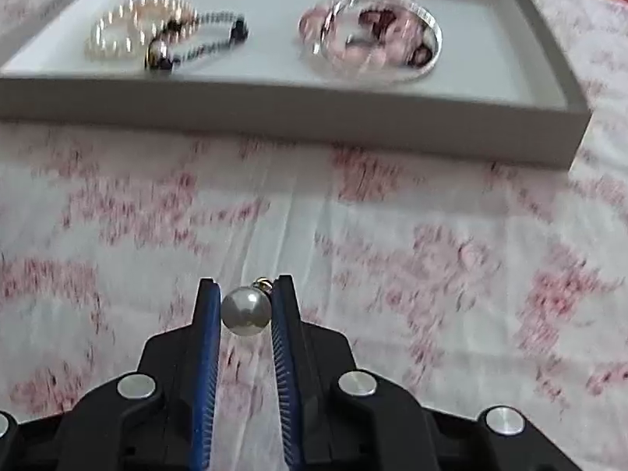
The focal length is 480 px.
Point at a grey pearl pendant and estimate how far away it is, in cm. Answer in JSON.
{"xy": [245, 310], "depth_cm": 12.0}
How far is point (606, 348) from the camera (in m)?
0.129
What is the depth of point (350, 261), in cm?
17.4
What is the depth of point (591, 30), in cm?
29.0
